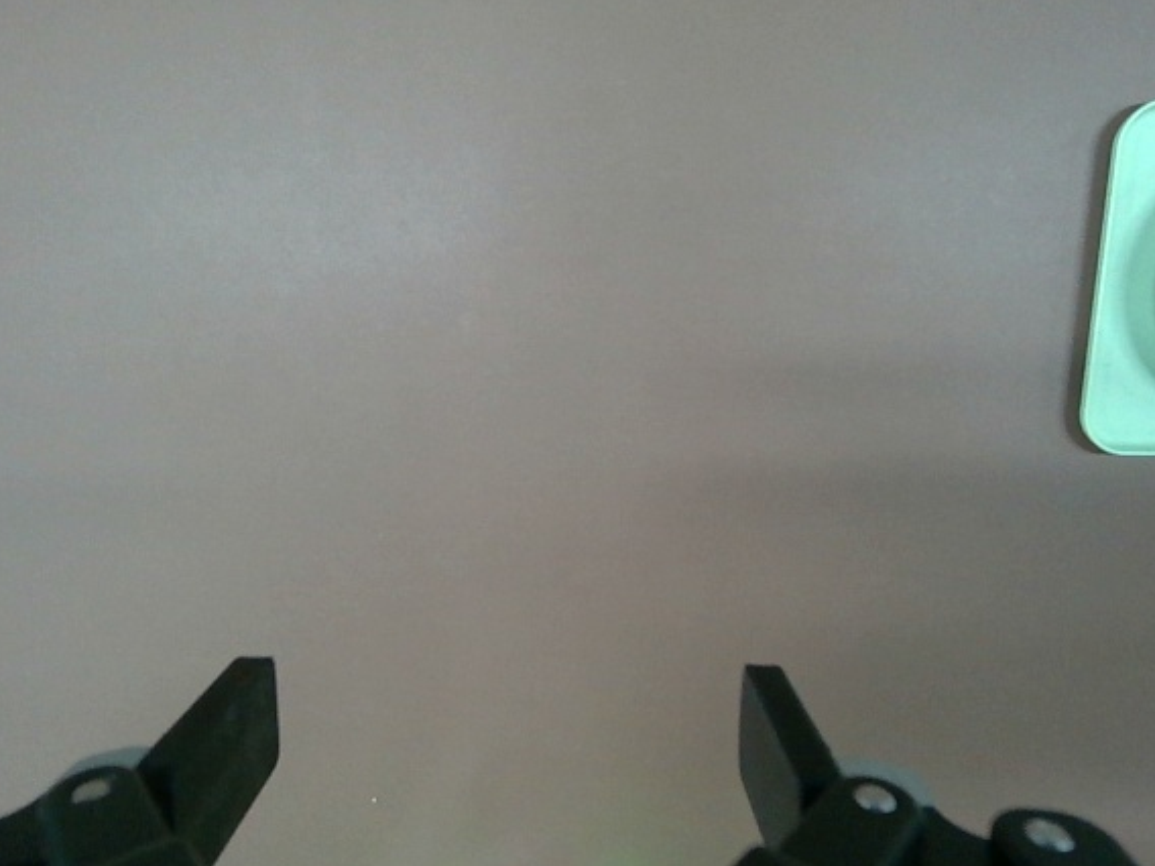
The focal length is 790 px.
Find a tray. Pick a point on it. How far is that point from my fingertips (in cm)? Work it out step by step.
Where the fingertips would meet: pixel (510, 709), depth: about 16.4 cm
Tray: pixel (1143, 403), depth: about 61.0 cm
Ahead = object depth - fingertip depth = 61.0 - 16.4 = 44.6 cm
Right of the fingertips: about 46.7 cm
Down from the fingertips: about -6.8 cm
Distance = sqrt(ahead^2 + right^2 + down^2) = sqrt(44.6^2 + 46.7^2 + (-6.8)^2) = 64.9 cm
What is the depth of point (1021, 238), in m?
0.599
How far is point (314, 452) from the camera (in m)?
0.646
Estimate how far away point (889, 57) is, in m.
0.582
